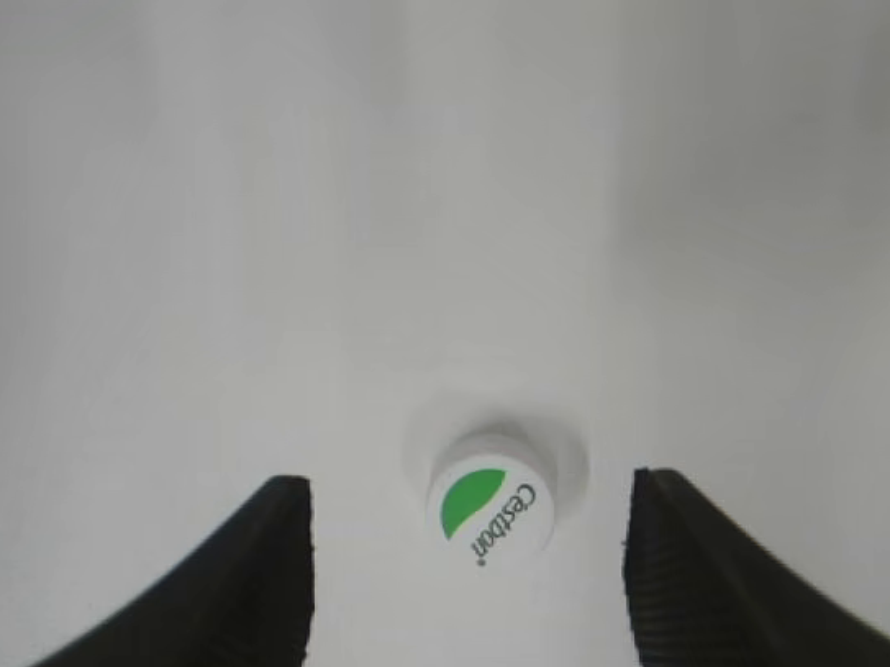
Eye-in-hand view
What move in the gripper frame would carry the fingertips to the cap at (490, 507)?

Right 0.6 cm, then down 4.3 cm, then forward 6.9 cm

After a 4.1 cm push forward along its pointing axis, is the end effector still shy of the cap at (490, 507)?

Yes

